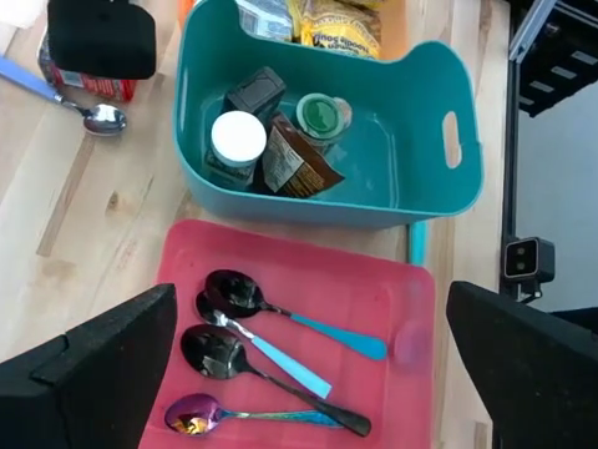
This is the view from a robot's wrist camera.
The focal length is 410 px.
From the camera's perspective, if the gripper moves sideways to knock the white-lidded jar near (237, 149) aside, is the gripper side closest to the white-lidded jar near (237, 149) its right or left?
left
With a left-right mirroring error, which side of the gripper would the white-lidded jar near (237, 149) show up on in the camera image, left or right?
right
